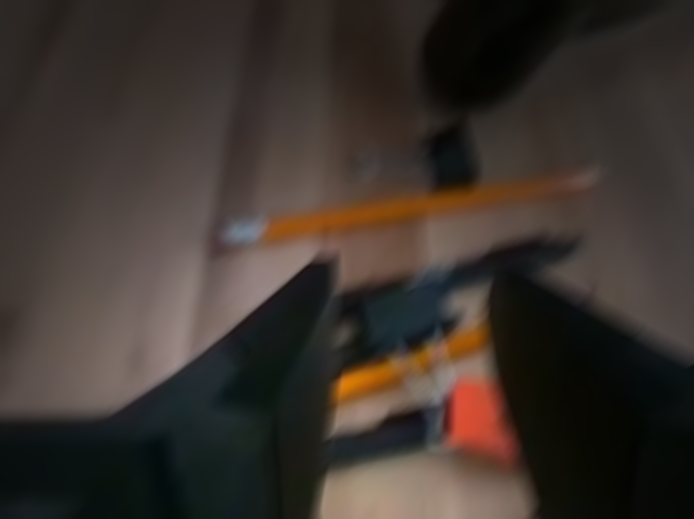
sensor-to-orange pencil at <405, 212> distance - 261 millimeters.
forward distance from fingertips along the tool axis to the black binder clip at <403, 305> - 99 millimeters.
